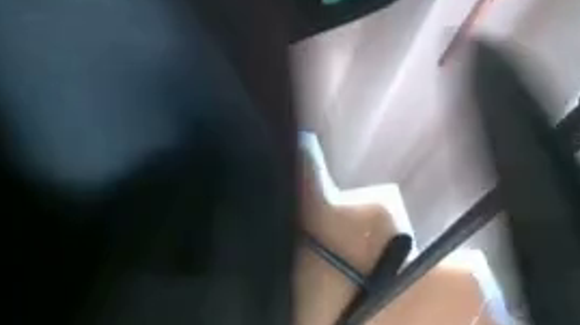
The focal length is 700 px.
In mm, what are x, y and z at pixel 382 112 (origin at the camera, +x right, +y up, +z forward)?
(142, 77, 1073)

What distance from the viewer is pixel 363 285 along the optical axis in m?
1.302

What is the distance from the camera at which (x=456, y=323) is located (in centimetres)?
131.5

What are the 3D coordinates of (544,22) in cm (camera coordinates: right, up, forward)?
(31.1, 17.1, 83.7)

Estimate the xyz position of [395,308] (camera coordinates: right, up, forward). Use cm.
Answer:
(19.2, -26.2, 130.5)

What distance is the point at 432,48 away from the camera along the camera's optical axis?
0.913 metres

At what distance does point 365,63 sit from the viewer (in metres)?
1.069

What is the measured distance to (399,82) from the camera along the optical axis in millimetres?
997

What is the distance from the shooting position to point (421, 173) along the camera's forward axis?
1257 mm

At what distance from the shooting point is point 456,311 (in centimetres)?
132.5

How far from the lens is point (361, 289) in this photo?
130.1 cm

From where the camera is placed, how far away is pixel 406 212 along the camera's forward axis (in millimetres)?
1360
